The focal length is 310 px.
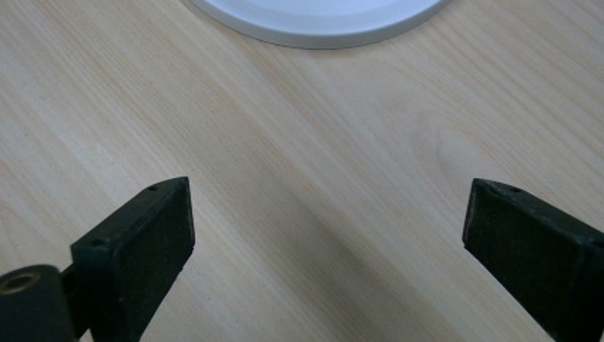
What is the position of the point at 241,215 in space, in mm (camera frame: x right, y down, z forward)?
(-30, 23, 154)

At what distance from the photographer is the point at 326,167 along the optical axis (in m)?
0.16

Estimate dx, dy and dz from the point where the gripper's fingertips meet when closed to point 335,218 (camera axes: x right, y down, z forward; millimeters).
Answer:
(8, 17, 42)

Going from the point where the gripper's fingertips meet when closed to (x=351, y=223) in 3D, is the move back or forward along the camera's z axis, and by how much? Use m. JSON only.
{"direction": "forward", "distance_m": 0.042}

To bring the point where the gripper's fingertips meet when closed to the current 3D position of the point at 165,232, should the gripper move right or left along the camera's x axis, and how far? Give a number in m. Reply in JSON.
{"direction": "left", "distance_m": 0.042}

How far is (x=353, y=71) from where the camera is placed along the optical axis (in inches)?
6.60

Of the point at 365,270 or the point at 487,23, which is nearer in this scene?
the point at 365,270

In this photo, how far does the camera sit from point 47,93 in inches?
6.47

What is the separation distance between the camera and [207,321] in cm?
14.6

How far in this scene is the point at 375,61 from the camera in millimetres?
169

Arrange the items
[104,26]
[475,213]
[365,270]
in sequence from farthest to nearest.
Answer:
[104,26]
[365,270]
[475,213]

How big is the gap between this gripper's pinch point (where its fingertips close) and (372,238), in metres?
0.06

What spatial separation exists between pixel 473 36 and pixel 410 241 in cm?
11.9

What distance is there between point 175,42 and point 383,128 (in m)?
0.12

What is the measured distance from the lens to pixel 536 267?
0.07 metres

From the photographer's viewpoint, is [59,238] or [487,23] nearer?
[59,238]

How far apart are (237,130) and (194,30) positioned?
0.06m

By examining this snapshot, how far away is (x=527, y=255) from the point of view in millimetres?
72

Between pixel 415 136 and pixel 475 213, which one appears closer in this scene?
pixel 475 213

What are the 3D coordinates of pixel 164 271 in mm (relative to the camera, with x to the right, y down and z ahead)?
(-34, 25, 76)

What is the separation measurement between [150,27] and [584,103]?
0.24 m

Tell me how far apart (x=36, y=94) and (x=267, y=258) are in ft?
0.49

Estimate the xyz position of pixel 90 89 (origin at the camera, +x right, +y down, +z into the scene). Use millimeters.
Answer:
(-113, -44, 165)

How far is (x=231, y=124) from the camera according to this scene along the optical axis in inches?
6.38

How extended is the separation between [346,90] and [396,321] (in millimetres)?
118

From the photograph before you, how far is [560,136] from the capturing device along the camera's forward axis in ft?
0.53

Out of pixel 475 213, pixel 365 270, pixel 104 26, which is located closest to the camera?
pixel 475 213
